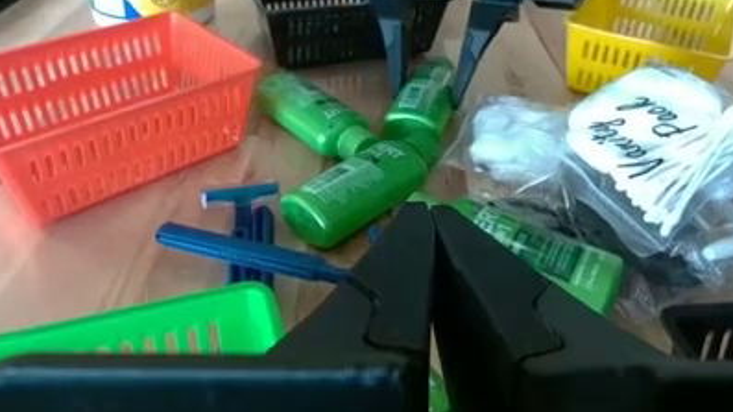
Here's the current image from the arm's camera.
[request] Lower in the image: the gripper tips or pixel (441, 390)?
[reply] In the image, pixel (441, 390) appears lower than the gripper tips.
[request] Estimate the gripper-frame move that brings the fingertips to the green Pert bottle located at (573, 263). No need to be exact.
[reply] 8 cm to the right, 9 cm down and 13 cm forward in the gripper frame.
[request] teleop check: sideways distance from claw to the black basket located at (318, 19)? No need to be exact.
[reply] Just about 5 cm to the left.
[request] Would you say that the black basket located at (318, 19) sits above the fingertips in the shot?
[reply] Yes.
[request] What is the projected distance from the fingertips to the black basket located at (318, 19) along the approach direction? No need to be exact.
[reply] The black basket located at (318, 19): 36 cm.
